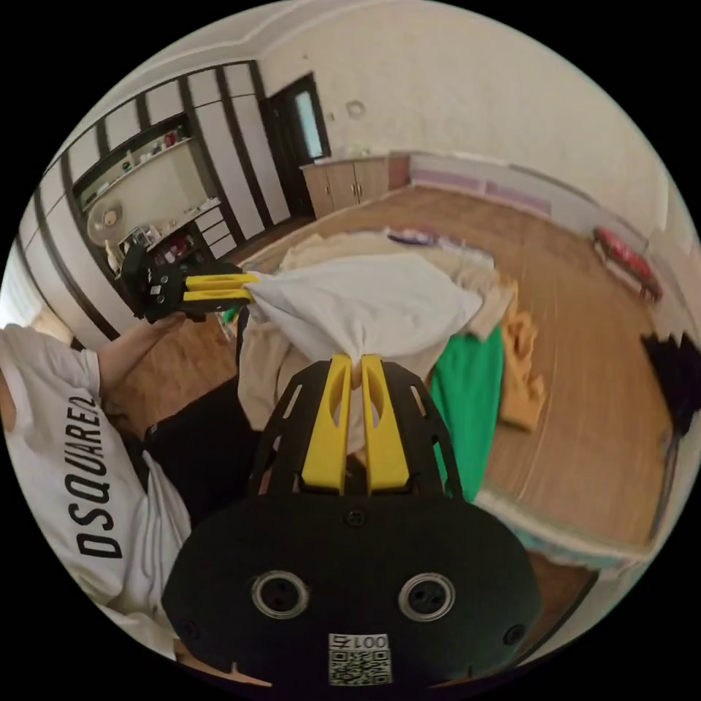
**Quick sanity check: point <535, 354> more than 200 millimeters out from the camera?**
yes

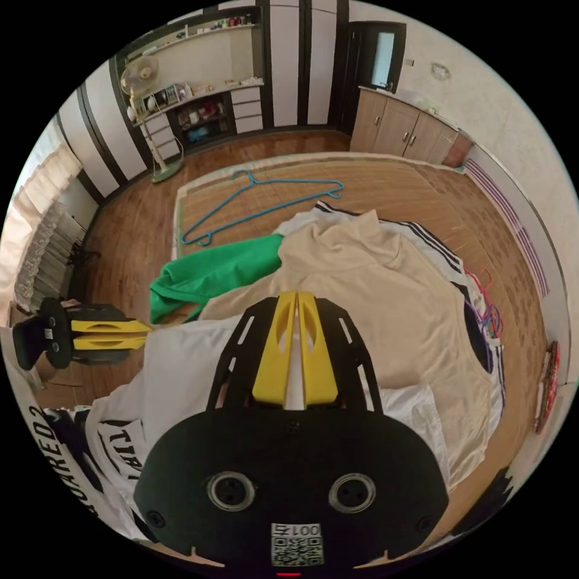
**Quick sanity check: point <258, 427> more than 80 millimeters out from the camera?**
no

